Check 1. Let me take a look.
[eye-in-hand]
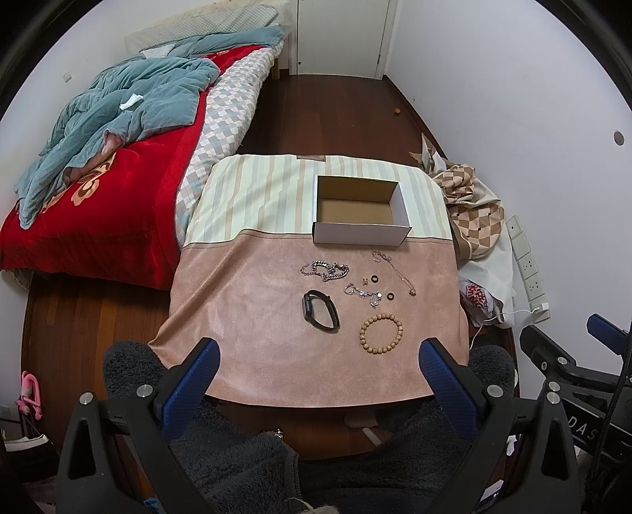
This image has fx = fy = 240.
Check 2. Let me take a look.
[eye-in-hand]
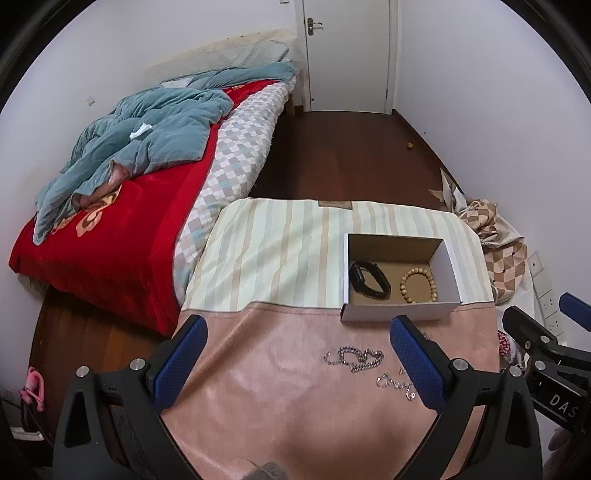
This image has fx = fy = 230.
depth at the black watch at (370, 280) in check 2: 0.37 m.
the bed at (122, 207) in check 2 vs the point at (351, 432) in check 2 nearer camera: The point at (351, 432) in check 2.
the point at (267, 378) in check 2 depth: 0.29 m.
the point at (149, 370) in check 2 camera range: 0.06 m.
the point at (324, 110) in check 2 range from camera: 2.05 m.
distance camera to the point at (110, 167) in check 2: 0.53 m.
